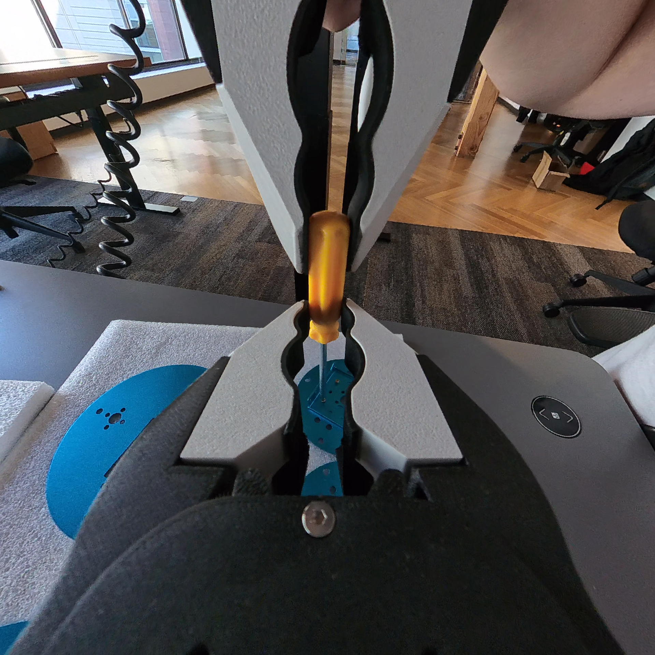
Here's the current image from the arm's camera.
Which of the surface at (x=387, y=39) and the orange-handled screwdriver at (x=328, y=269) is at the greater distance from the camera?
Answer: It's the orange-handled screwdriver at (x=328, y=269).
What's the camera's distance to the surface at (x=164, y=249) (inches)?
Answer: I'd estimate 61.2 in.
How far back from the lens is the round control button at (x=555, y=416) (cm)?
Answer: The depth is 21.8 cm.
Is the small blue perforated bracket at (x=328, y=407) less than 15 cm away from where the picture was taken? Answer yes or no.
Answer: no
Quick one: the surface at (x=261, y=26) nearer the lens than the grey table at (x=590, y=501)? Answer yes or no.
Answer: yes
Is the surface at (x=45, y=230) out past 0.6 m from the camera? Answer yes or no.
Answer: yes
